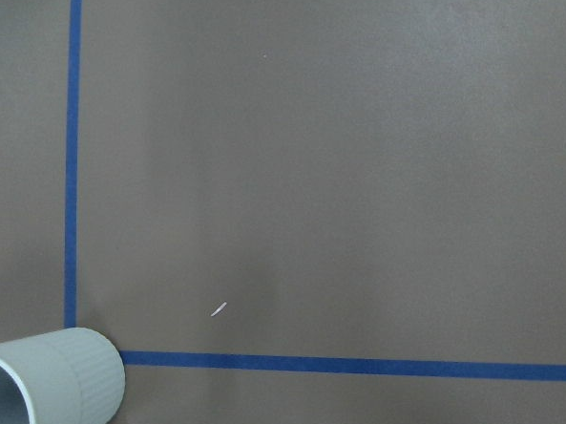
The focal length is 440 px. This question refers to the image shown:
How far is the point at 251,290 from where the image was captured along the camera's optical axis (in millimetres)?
312

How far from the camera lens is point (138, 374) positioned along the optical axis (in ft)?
1.06

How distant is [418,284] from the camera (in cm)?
29.1

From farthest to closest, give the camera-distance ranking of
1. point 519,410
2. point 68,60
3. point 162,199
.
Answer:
point 68,60, point 162,199, point 519,410

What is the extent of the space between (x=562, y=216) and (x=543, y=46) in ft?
0.37

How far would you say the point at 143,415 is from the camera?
1.052 ft

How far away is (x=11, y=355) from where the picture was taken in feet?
0.82

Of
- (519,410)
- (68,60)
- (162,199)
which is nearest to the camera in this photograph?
(519,410)

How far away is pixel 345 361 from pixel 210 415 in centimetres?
10.4

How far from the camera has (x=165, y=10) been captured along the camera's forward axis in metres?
0.34

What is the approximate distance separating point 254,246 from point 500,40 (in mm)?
217

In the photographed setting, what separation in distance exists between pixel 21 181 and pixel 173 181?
130mm

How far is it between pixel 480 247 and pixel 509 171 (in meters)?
0.05

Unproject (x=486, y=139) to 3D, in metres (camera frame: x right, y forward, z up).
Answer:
(0.134, 0.289, 0.047)

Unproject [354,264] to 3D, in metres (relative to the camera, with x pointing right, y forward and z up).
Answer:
(0.049, 0.300, -0.035)

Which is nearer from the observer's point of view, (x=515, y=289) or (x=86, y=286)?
(x=515, y=289)

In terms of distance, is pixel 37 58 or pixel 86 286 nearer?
pixel 86 286

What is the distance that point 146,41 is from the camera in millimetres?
343

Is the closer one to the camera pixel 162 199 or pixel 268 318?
pixel 268 318

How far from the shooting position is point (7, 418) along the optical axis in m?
0.30

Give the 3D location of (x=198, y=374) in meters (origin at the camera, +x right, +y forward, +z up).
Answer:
(-0.061, 0.315, -0.116)

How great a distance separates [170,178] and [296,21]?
0.15 metres

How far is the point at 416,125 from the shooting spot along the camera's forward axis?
29.8cm
